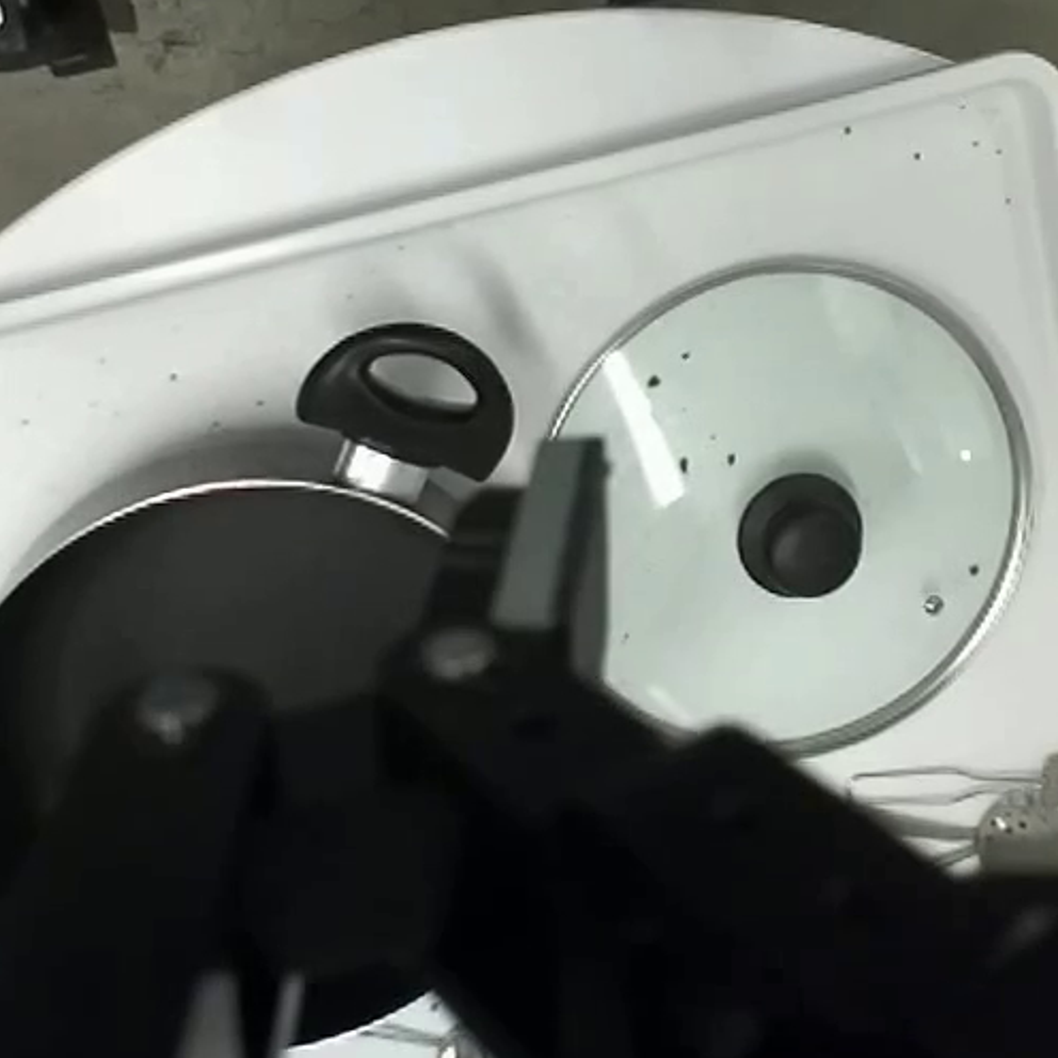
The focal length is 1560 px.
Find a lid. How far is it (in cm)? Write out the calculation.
Position in the image: (792, 406)
Edge pixels: (755, 269), (848, 738)
Span in pixels = sqrt((848 - 755)^2 + (738 - 269)^2) = 478 px
True span ≈ 24.2 cm
Distance = focal length * true span / span in pixels = 1560 * 24.2 / 478 = 79.0 cm
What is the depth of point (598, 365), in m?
0.72
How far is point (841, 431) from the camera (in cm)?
75.1
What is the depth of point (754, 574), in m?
0.76
